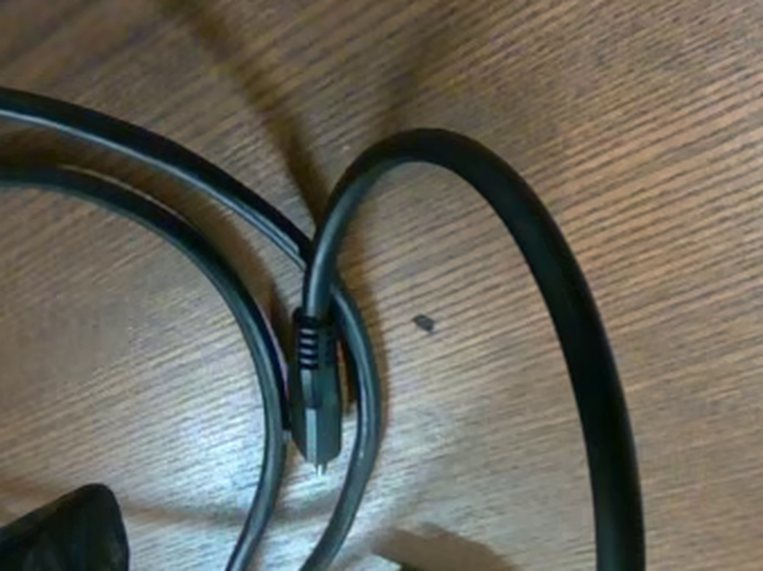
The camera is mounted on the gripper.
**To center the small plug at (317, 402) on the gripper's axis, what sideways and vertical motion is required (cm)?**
Move the gripper 3.9 cm left and 2.9 cm down.

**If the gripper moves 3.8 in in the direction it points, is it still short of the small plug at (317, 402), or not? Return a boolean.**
false

